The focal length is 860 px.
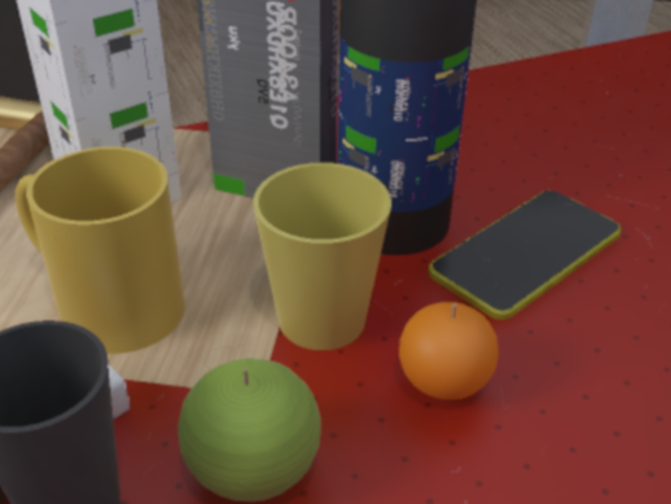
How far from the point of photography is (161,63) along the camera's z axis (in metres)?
0.614

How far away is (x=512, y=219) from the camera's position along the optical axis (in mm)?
660

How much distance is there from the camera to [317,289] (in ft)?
1.693

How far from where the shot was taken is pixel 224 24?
0.603 meters

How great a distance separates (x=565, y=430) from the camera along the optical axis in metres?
0.509

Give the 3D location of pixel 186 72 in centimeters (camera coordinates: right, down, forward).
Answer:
(-45.6, -54.9, 263.5)

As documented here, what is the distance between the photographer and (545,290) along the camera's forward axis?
604mm

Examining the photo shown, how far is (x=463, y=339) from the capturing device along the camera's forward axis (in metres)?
0.495

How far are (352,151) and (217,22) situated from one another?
0.131m

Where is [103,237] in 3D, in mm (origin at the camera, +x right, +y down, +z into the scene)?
(-134, -8, 496)

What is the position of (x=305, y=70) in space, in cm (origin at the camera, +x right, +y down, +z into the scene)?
(-2.1, -12.7, 60.3)

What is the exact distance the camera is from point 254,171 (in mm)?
673

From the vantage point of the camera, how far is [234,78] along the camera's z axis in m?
0.628

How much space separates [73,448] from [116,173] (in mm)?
227
